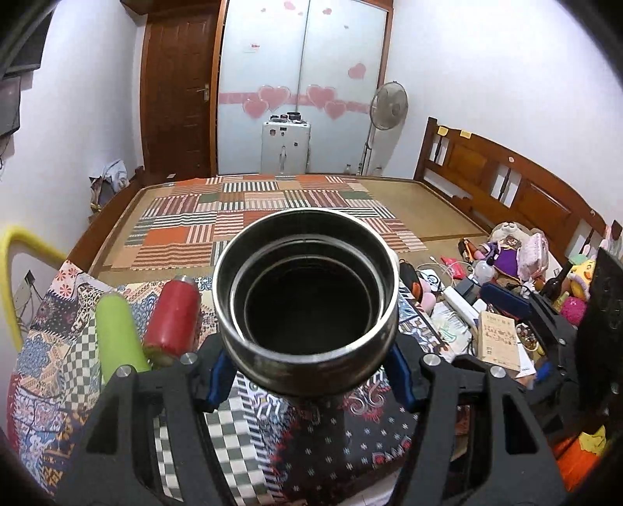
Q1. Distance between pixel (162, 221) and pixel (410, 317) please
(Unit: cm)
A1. That's roughly 95 centimetres.

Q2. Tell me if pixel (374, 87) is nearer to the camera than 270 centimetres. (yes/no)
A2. Yes

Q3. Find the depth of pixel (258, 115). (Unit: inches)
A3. The camera is 72 inches from pixel (258, 115).

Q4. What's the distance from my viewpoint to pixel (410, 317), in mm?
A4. Depth: 348 millimetres.

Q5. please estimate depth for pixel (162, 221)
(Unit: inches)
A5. About 33 inches from the camera.

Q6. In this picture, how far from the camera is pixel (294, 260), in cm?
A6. Roughly 12 centimetres.

